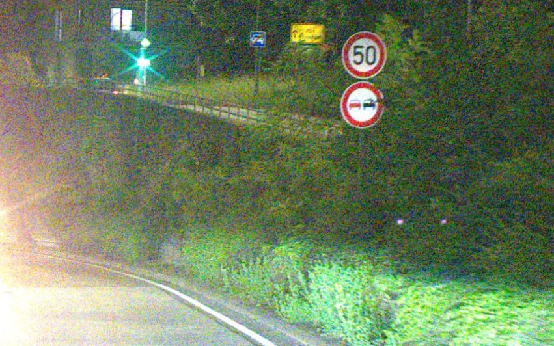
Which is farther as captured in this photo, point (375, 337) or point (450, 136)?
point (375, 337)

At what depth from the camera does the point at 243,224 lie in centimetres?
4093

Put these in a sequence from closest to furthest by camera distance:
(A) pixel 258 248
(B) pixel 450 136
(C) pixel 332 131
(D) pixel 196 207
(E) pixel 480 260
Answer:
(E) pixel 480 260
(B) pixel 450 136
(C) pixel 332 131
(A) pixel 258 248
(D) pixel 196 207

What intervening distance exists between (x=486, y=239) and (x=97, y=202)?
172 ft

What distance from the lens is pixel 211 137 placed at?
177ft

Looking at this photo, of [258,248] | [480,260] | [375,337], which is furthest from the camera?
[258,248]

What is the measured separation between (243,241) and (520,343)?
2388 cm

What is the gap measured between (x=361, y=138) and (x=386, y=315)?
9.88 m

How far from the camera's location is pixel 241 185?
46491mm

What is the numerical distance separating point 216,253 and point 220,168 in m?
5.83

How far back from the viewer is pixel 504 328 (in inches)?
652

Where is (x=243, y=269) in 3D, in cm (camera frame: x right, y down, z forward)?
(-58, 166, 3869)

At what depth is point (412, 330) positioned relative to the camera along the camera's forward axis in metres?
23.4

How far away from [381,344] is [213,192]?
25.7 meters

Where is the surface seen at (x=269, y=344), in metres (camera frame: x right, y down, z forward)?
(-0.08, 1.92, 25.18)

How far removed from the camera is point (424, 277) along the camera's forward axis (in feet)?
67.9

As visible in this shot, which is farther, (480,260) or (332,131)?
(332,131)

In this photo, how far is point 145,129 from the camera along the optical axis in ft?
236

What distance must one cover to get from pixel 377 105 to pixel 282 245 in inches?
365

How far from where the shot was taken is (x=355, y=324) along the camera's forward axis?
23868 mm

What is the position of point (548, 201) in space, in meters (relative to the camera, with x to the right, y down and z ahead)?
(2.12, 0.22, 17.47)

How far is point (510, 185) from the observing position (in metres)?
17.9

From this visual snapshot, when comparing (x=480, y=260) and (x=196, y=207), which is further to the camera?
(x=196, y=207)
